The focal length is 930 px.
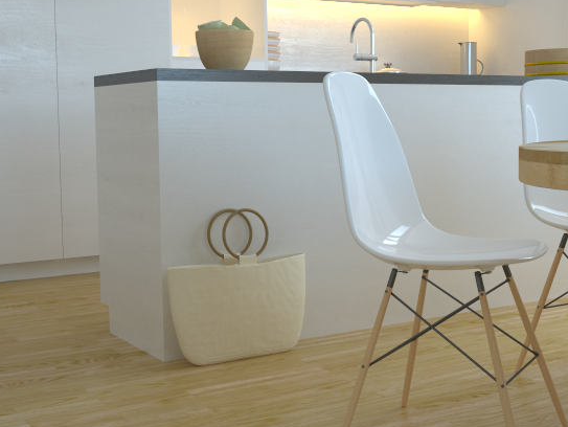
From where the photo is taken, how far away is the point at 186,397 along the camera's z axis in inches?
105

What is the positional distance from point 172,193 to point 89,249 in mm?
1877

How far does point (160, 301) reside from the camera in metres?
3.05

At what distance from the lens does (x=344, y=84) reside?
7.46 ft

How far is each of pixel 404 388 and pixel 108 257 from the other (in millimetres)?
1398

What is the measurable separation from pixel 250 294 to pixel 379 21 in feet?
12.1

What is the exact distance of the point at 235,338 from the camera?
3018 mm

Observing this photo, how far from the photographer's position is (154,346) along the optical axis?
312 centimetres

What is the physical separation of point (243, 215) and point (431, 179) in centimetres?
83

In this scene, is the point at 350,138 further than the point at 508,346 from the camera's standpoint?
No

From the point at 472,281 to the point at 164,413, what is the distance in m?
1.62

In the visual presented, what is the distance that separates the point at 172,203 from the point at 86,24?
198 centimetres

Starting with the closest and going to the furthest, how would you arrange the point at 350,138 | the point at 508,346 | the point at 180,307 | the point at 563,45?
1. the point at 350,138
2. the point at 180,307
3. the point at 508,346
4. the point at 563,45

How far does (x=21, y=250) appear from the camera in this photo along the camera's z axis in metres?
4.60

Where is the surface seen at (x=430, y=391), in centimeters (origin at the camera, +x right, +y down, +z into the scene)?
(42, 51, 265)

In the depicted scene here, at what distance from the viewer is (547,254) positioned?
391 centimetres

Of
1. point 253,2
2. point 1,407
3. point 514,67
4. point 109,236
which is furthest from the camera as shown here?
point 514,67

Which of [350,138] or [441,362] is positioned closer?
[350,138]

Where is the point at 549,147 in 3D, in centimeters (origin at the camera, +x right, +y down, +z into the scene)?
(50, -13, 173)

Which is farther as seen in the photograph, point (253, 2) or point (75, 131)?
point (253, 2)

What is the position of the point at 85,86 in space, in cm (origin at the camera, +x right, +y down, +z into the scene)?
(-99, -64, 469)

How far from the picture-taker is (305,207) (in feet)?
10.8

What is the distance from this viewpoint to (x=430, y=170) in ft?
11.7
